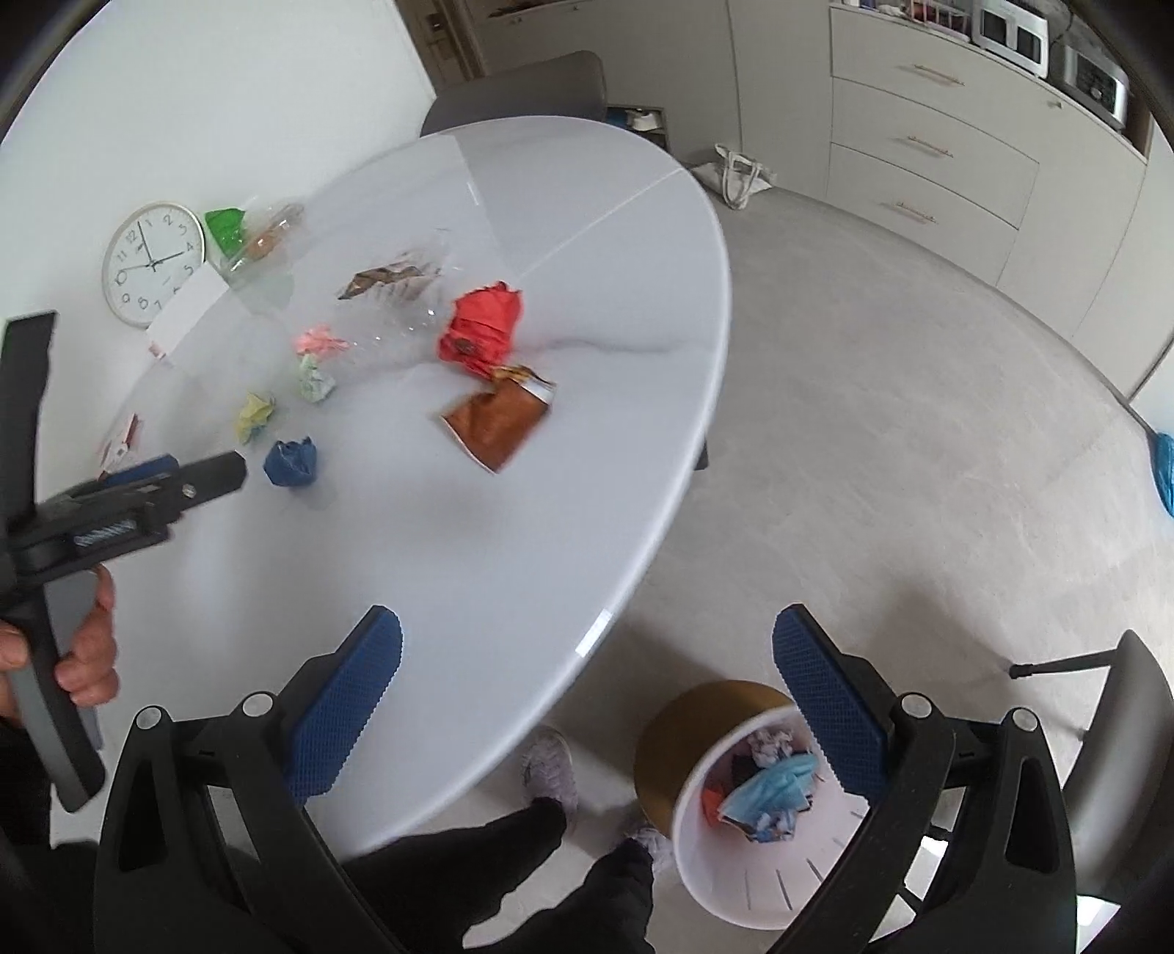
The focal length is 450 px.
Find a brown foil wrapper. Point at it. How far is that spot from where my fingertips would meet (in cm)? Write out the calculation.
Where the fingertips would meet: pixel (589, 609), depth ≈ 12.9 cm
Brown foil wrapper: pixel (491, 425), depth ≈ 27.5 cm
Forward = object depth − fingertip depth = 27.5 − 12.9 = 14.6 cm
Right of the fingertips ≈ -6.0 cm
Down from the fingertips ≈ -7.2 cm
Straight-line distance = √(forward² + right² + down²) = √(14.6² + (-6.0)² + (-7.2)²) = 17.3 cm
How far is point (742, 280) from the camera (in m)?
1.327
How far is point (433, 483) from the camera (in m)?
0.281
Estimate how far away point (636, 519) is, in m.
0.240
